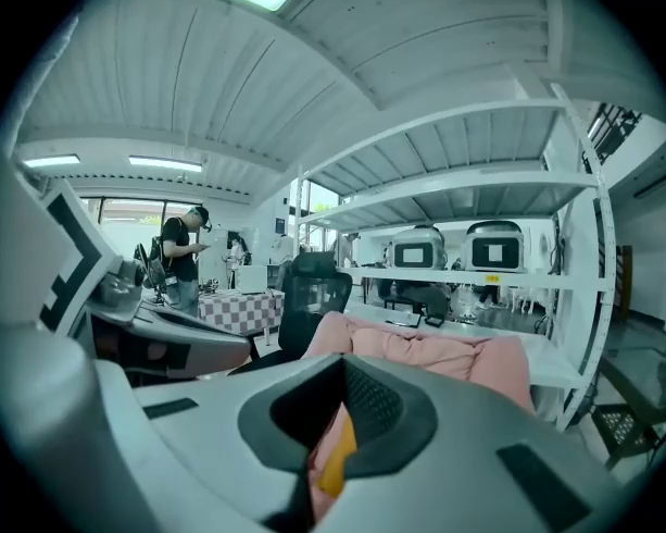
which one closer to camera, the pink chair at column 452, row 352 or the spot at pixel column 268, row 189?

The pink chair at column 452, row 352 is closest.

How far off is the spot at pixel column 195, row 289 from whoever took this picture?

The spot at pixel column 195, row 289 sits about 116 centimeters away.

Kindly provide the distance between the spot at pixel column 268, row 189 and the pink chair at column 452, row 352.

Approximately 383 centimeters.

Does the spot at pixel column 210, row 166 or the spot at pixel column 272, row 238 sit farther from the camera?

The spot at pixel column 272, row 238, it's more distant.

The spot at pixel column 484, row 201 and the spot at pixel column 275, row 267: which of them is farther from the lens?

The spot at pixel column 275, row 267 is more distant.

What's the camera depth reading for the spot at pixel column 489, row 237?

The camera is 58 centimeters from the spot at pixel column 489, row 237.

